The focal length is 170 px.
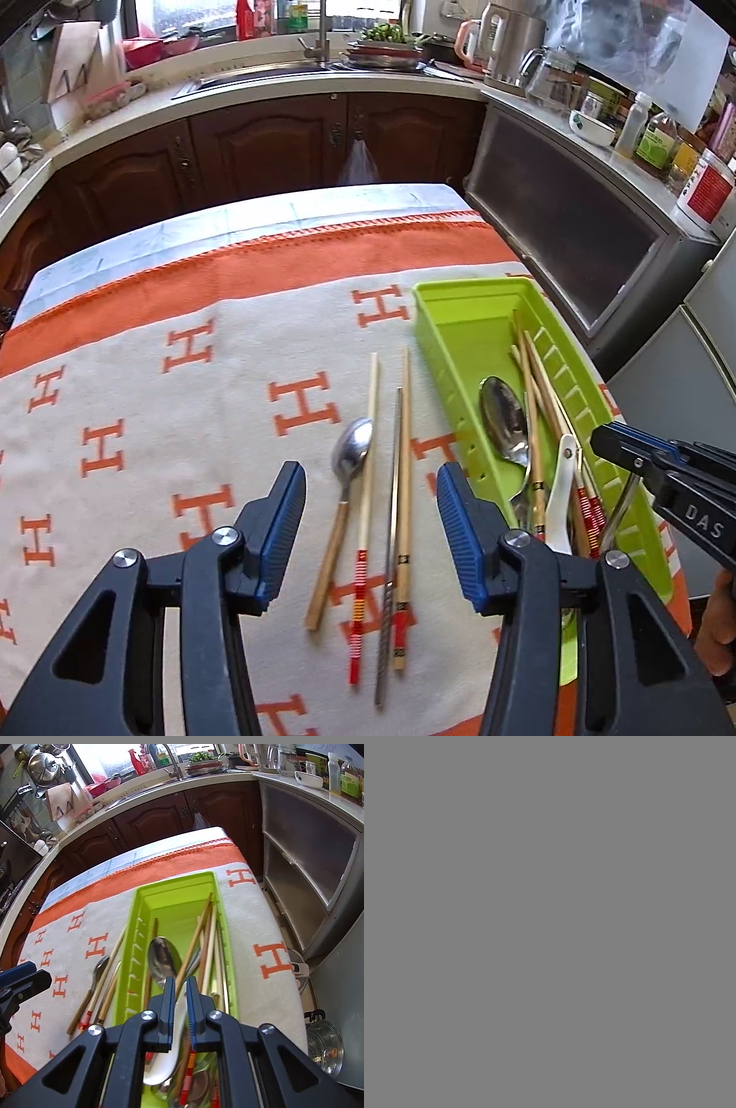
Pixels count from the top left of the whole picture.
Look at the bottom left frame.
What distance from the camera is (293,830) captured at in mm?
475

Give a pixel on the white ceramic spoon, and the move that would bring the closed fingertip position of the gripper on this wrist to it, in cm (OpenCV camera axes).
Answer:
(165, 1066), offset (-1.6, 9.4, 0.2)

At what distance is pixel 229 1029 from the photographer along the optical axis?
0.065 metres

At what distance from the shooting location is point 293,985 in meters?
0.153

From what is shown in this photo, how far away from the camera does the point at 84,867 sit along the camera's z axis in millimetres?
862

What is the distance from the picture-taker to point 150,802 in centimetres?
64.8

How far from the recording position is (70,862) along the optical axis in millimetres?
800

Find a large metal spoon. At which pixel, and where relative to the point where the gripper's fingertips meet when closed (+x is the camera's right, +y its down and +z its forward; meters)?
(163, 960), offset (-0.020, -0.006, 0.063)

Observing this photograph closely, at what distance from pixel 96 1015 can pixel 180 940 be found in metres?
0.159

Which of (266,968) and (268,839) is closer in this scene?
(266,968)

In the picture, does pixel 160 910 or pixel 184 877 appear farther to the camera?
pixel 160 910

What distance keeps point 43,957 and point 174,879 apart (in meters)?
0.362

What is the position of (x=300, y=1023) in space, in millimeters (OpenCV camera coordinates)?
(127, 101, 126)

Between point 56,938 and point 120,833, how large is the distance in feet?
2.151

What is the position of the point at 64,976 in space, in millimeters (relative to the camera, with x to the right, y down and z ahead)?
(-219, 89, 254)

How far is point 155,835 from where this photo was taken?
79.2 centimetres

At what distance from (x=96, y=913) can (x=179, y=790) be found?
68.0 centimetres

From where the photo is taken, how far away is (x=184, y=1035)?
14.3 cm

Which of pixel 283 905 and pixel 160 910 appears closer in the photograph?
pixel 160 910

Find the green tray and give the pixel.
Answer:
(176, 889)
